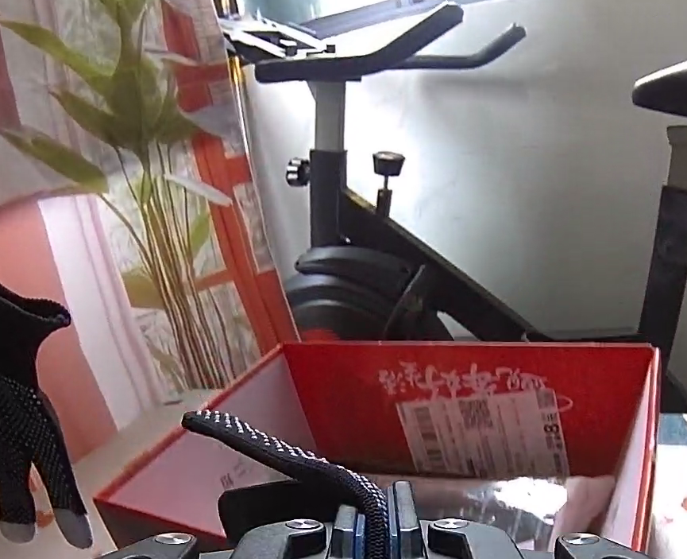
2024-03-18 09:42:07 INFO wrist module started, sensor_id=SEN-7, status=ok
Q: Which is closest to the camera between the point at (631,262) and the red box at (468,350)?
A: the red box at (468,350)
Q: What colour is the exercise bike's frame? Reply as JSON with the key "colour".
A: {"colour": "black"}
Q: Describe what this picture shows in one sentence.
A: An open red box sits in front of the gripper, with black dotted gloves nearby and an exercise bike and a plant-patterned curtain behind it.
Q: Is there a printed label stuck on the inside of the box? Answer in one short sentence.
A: Yes, there is a printed label inside the box.
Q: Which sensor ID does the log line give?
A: SEN-7
